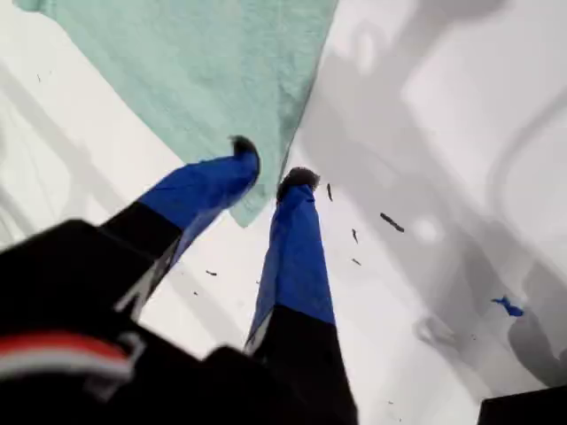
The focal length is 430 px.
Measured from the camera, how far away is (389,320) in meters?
0.251

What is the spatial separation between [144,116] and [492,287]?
237 mm

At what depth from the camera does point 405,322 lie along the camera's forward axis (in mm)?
246

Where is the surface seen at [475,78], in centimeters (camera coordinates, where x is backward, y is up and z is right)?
(-18.6, 5.7, 8.2)

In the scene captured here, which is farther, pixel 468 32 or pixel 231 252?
pixel 231 252

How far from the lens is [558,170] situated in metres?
0.182

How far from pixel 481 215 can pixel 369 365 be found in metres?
0.120

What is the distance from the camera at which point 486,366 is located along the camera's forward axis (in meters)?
0.230

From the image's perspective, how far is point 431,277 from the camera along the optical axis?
0.749ft

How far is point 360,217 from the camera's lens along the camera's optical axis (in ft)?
0.777

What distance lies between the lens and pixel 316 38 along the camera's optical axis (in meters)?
0.212

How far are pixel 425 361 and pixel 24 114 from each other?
366 millimetres

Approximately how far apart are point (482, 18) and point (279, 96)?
101mm

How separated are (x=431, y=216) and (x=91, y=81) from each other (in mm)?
253

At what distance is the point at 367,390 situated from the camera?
0.277 meters

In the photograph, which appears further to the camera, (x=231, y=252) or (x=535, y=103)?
(x=231, y=252)

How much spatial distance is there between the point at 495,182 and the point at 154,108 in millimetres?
211

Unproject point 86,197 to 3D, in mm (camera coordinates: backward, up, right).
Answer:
(-369, 13, -164)

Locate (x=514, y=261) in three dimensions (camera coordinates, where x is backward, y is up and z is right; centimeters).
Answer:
(-20.5, -2.3, 10.9)

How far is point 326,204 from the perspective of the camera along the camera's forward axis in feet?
0.802
